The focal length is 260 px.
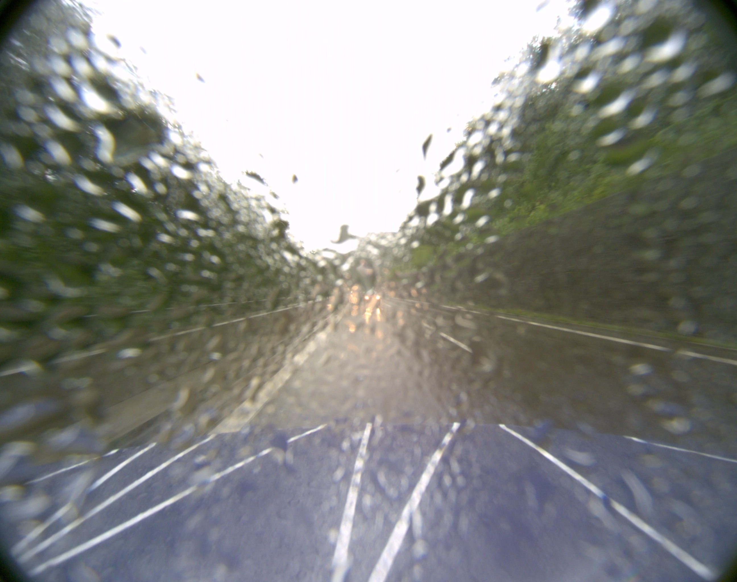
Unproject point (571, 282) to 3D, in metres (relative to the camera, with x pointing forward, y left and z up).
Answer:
(10.62, -8.29, 0.48)

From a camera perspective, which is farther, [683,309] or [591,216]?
[591,216]

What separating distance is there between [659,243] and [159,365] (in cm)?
1273

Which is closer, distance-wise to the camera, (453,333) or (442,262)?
(453,333)

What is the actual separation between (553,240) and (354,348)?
11.7 metres

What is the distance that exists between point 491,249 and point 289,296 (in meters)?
17.2

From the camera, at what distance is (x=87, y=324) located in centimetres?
724

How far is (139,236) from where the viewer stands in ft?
52.7

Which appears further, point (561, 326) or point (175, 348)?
point (561, 326)

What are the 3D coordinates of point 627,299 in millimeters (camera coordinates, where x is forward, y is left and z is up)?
(8105, -8057, -186)

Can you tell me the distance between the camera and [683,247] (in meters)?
7.09

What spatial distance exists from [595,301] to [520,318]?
10.1ft

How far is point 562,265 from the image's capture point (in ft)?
37.7

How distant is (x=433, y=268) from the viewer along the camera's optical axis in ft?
111

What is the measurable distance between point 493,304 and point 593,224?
6.91 meters

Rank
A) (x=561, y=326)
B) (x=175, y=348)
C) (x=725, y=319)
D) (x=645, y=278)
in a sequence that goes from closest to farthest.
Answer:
(x=175, y=348)
(x=725, y=319)
(x=645, y=278)
(x=561, y=326)

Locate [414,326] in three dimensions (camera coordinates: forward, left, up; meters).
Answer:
(10.92, -1.89, -1.38)

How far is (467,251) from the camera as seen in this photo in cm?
2405

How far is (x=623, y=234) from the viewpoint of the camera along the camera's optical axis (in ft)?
29.5

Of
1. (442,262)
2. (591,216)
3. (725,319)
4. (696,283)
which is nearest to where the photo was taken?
(725,319)

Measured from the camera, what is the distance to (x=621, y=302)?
27.4 feet

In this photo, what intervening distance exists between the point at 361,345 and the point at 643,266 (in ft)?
29.5

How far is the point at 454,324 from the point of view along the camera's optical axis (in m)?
11.2
